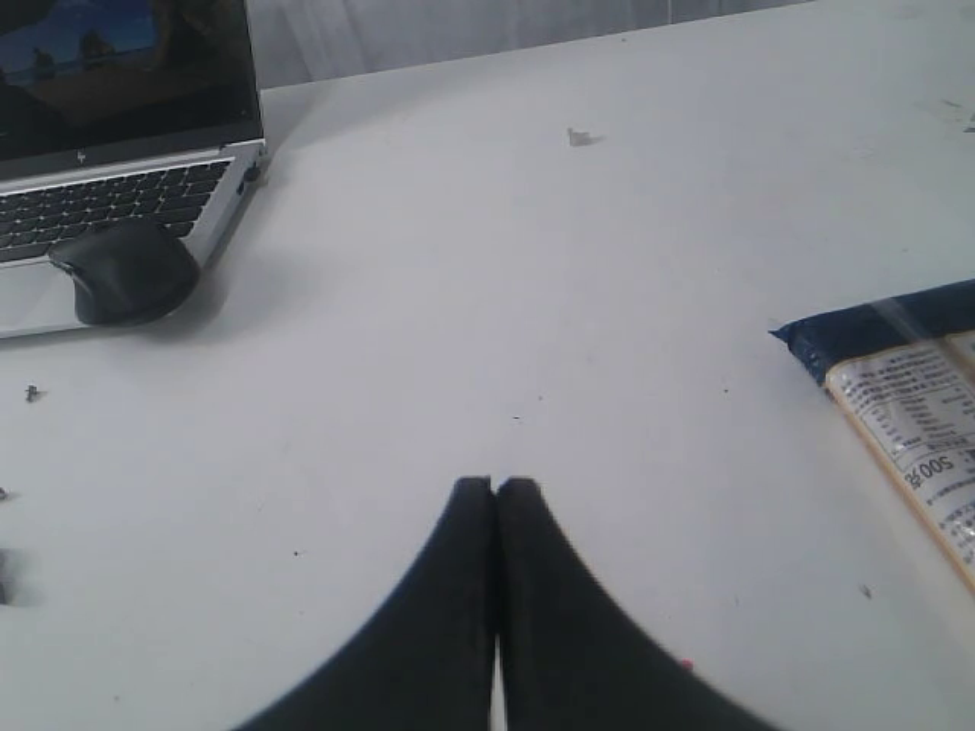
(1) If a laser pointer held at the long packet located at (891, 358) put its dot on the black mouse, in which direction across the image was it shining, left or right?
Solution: left
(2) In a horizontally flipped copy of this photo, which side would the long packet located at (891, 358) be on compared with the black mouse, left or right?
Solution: left
